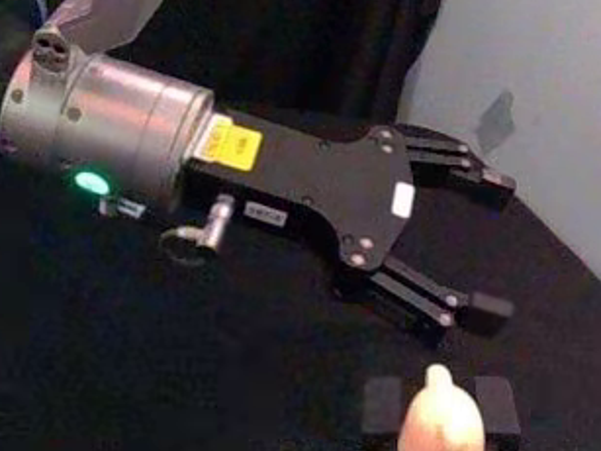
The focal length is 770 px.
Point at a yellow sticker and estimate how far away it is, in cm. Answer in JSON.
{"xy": [230, 146], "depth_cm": 33.4}
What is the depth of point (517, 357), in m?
0.492
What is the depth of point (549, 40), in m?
0.741
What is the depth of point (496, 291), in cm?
56.8
